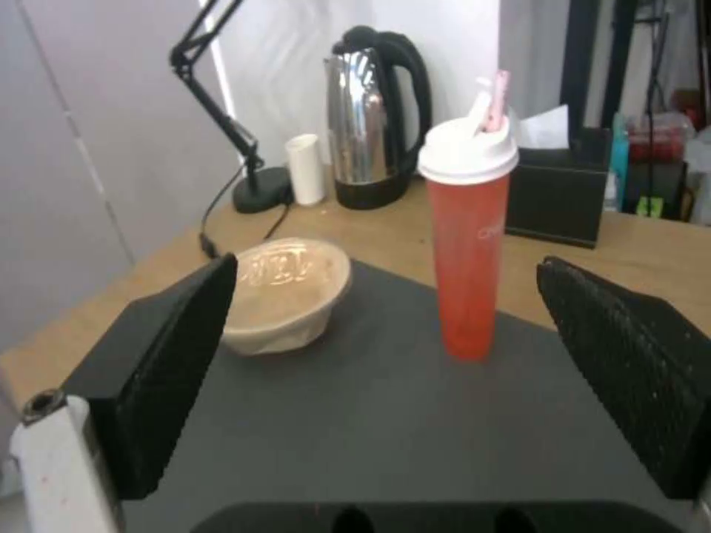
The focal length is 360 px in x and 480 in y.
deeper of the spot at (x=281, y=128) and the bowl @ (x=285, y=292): The spot at (x=281, y=128)
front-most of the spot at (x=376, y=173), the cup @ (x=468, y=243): The cup @ (x=468, y=243)
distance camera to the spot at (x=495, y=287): 367 mm
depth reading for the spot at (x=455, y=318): 380 mm
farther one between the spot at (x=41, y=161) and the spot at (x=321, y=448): The spot at (x=41, y=161)
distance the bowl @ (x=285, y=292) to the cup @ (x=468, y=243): 268 mm
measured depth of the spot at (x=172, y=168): 1104 mm
